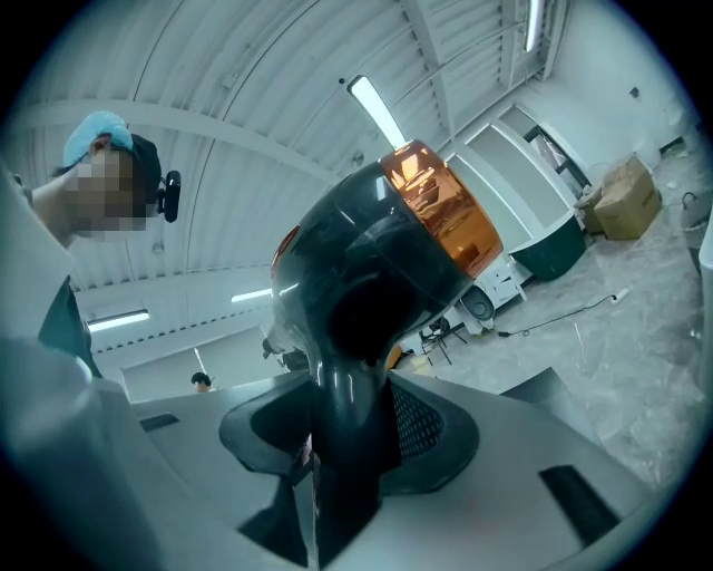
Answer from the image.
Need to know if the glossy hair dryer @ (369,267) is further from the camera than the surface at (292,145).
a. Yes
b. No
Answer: b. No
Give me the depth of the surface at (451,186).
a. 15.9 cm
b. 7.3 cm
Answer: b. 7.3 cm
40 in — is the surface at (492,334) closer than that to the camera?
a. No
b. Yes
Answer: a. No
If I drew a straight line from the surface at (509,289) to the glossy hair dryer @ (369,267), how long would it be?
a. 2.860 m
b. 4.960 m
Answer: a. 2.860 m
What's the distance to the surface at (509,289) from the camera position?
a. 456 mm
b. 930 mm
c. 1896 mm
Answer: c. 1896 mm
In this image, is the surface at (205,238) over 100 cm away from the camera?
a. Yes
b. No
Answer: a. Yes
